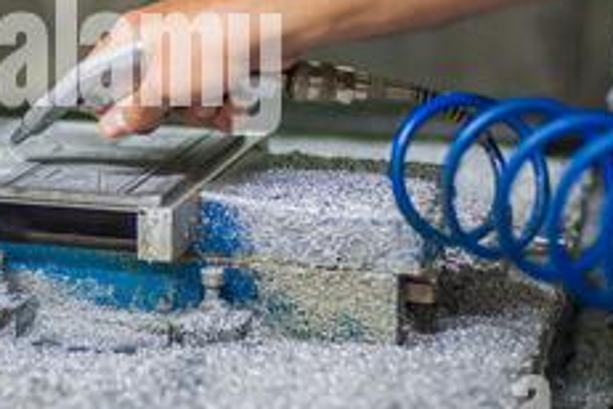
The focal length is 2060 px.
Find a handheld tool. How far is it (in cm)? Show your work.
Location: (128, 59)
Endpoints: (27, 112), (431, 91)
Span in pixels = sqrt((431 - 27)**2 + (112 - 91)**2) = 405 px
Actual span ~ 22.8 cm
Depth = focal length * actual span / span in pixels = 2060 * 22.8 / 405 = 116.0 cm
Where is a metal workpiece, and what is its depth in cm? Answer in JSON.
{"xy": [51, 189], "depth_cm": 112.9}
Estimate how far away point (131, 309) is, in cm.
115.3
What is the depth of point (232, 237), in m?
1.126
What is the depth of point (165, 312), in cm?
114.4
